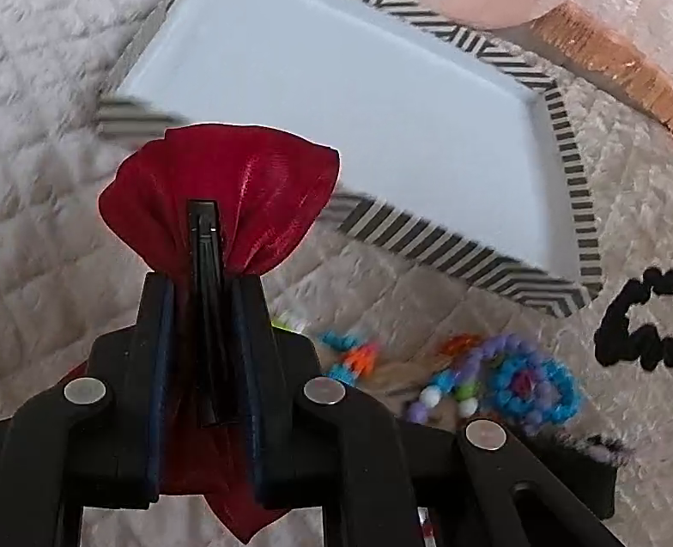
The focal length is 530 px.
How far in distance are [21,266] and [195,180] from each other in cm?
14.1

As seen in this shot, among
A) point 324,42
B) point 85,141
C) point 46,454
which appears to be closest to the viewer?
point 46,454

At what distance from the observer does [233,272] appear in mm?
123

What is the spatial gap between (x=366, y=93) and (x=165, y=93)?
0.149 metres

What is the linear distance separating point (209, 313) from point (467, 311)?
0.750ft

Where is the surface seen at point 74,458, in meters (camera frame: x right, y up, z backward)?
(-0.036, -0.029, -0.067)

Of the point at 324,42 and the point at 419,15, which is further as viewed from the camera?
the point at 419,15

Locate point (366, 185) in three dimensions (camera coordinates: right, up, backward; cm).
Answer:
(1.9, 5.3, -32.4)

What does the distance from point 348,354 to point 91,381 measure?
16.1 cm

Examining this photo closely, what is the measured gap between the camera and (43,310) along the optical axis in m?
0.209

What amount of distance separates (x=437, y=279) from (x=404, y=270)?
23 millimetres

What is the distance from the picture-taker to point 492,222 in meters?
0.359

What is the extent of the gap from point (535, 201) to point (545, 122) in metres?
0.085

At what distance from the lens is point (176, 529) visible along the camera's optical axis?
192 millimetres

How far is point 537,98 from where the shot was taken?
0.449 metres

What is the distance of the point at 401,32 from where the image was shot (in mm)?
421

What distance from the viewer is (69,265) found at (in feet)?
0.735

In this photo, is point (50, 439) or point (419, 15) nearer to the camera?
point (50, 439)

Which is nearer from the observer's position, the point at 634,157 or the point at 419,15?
the point at 419,15

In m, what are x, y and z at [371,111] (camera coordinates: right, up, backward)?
(0.027, 0.111, -0.360)

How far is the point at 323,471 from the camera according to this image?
74 millimetres

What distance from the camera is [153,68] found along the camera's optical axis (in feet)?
0.975

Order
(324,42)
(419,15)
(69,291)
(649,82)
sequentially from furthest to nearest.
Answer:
(649,82), (419,15), (324,42), (69,291)
